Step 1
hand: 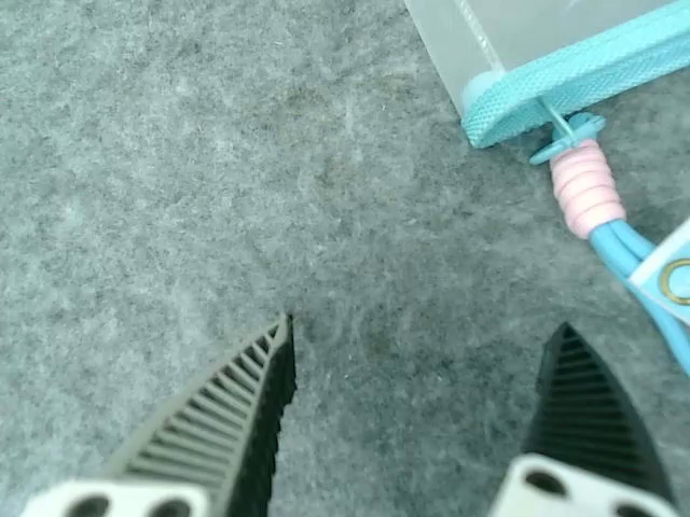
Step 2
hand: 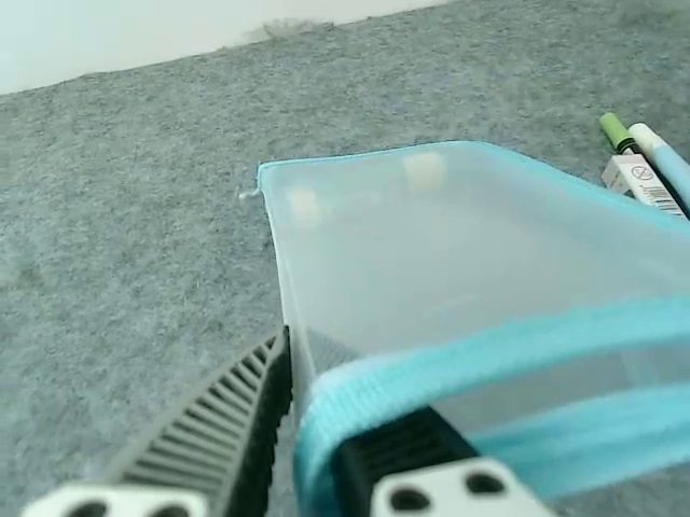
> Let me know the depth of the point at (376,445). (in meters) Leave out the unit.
0.083
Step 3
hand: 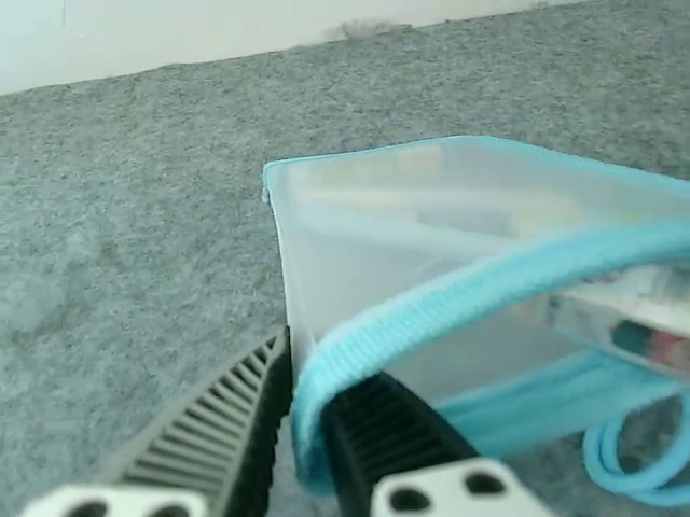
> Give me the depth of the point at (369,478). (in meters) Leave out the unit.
0.078
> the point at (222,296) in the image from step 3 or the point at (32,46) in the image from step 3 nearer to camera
point at (222,296) in the image from step 3
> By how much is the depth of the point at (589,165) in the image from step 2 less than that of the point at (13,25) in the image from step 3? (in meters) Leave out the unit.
0.094
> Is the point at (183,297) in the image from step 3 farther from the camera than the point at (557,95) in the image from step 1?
yes
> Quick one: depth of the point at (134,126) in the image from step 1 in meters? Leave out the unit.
0.179
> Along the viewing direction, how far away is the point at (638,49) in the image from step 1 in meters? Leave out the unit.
0.132
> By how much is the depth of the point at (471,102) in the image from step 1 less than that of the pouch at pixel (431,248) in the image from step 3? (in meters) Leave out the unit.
0.058
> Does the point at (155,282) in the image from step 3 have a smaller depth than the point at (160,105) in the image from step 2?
yes
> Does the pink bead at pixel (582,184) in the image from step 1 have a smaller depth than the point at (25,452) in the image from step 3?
yes
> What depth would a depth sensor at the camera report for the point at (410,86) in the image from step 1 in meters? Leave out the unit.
0.168
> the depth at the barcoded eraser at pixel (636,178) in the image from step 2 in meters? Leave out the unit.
0.246
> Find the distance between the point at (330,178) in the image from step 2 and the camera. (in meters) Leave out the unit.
0.257
